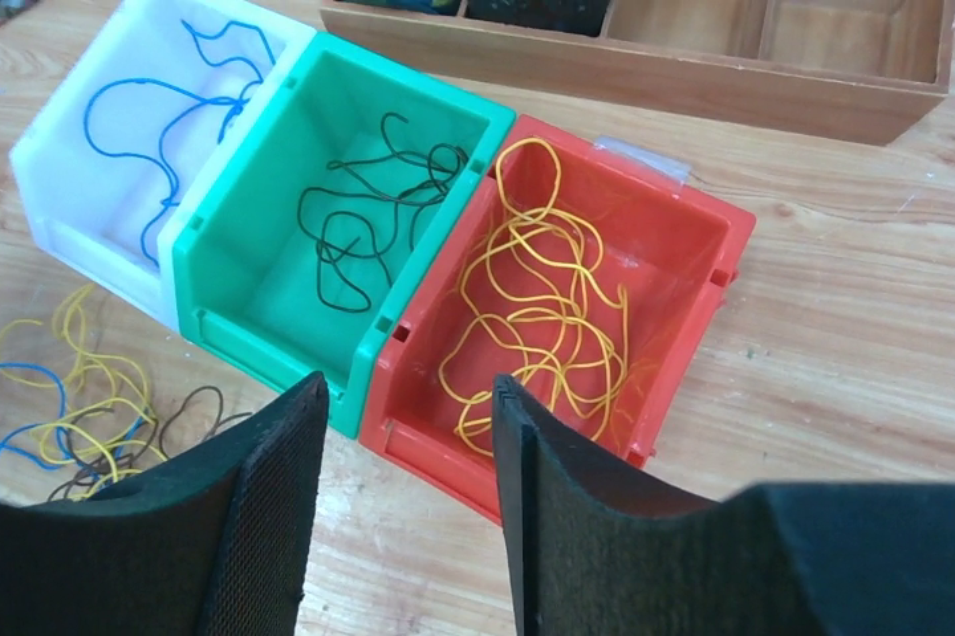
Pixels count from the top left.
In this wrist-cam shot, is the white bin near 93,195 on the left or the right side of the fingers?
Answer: left
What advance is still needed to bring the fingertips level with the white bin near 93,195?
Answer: 8.2 in
